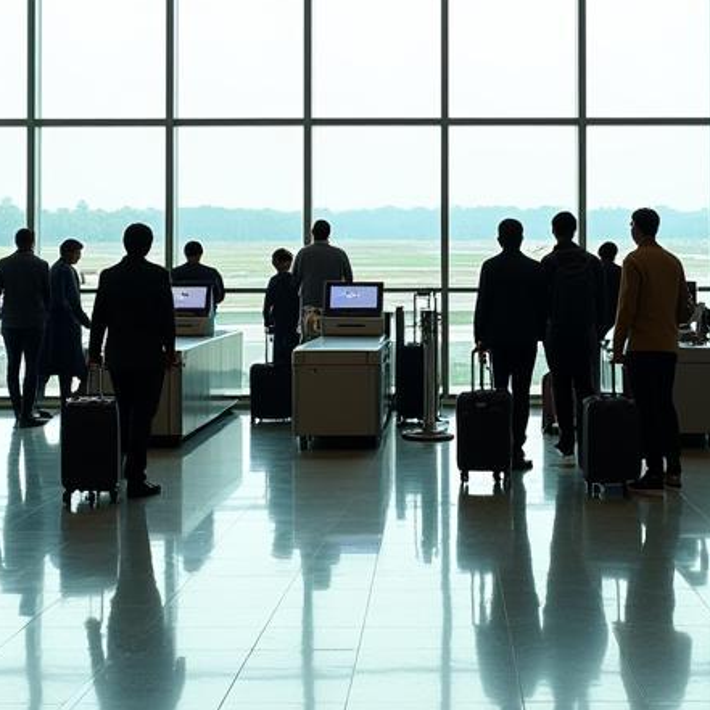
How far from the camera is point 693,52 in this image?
1764 centimetres

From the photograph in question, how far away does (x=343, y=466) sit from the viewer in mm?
12466

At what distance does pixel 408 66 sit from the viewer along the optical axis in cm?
1773

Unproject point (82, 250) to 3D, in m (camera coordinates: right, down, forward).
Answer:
(-2.66, -1.03, 16.91)

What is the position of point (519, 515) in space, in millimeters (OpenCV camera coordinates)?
(948, 923, 10009)

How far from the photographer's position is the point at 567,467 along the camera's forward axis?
12139mm

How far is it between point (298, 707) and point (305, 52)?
12681 mm

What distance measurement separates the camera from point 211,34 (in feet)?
58.0

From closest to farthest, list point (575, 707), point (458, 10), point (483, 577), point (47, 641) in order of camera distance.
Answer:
point (575, 707), point (47, 641), point (483, 577), point (458, 10)

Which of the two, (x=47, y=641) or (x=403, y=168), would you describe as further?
(x=403, y=168)

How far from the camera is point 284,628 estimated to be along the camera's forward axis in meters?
7.01

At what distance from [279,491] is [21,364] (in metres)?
5.07

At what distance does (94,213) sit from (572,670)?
12.5 metres

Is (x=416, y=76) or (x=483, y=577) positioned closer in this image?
(x=483, y=577)

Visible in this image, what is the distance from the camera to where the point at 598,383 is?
495 inches

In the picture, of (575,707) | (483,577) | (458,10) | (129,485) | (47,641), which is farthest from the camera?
(458,10)

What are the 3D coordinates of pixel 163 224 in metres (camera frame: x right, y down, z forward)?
(-1.99, -1.36, 17.92)

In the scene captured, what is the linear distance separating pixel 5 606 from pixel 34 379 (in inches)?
309

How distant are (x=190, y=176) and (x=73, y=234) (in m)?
1.39

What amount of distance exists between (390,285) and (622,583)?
10130mm

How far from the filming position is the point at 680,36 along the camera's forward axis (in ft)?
57.8

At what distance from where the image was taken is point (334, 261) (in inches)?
616

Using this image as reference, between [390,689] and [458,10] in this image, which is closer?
[390,689]
